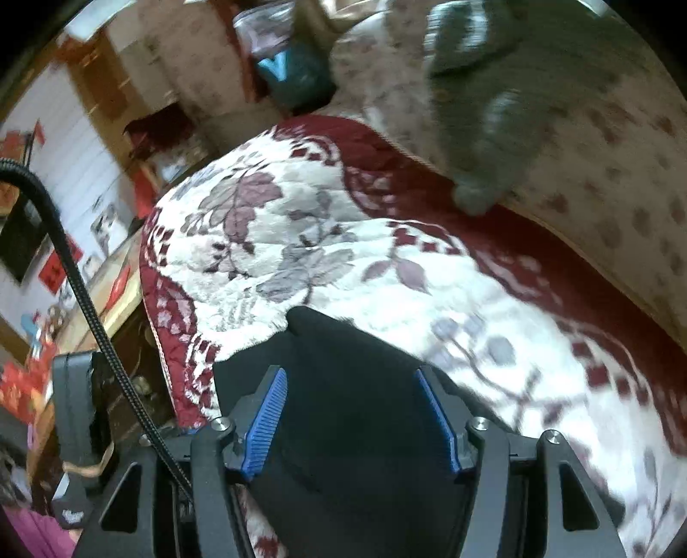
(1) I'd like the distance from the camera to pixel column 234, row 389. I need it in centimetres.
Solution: 17.6 centimetres.
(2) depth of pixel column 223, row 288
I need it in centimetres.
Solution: 35.6 centimetres.
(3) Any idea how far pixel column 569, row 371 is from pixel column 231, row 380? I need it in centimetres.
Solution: 26.8 centimetres.
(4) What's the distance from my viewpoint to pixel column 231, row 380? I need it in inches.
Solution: 7.2 inches.
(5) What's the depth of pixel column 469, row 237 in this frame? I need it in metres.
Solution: 0.293 metres.
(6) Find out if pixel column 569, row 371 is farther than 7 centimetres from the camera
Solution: Yes.
